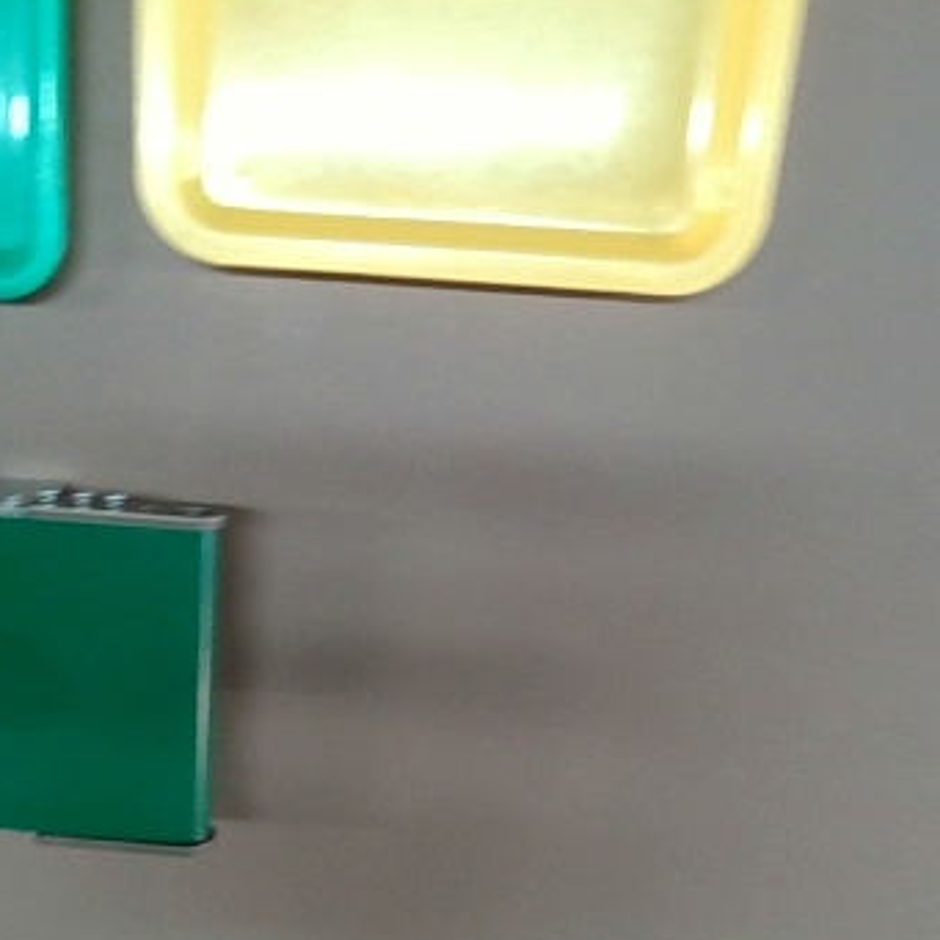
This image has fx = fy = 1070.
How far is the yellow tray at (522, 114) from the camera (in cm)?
44.5
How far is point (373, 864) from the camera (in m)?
0.571
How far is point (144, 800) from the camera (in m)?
0.492
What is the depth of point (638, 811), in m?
0.557
